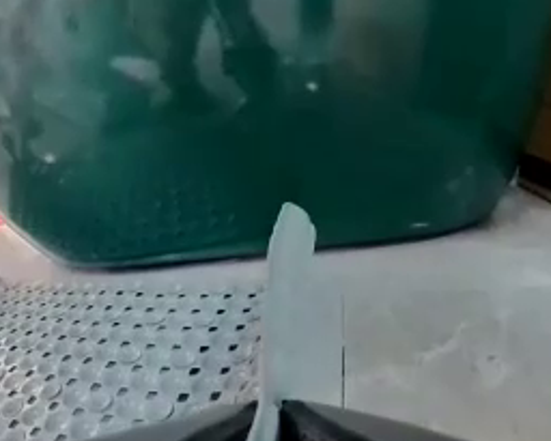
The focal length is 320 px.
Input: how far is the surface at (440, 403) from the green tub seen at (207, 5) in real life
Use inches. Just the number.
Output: 14.7
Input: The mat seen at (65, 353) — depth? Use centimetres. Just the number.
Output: 27.5
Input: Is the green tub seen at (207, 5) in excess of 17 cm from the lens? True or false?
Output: true
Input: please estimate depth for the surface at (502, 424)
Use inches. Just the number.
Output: 6.7
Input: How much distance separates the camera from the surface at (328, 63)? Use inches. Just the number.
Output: 11.9
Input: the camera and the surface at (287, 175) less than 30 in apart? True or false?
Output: true
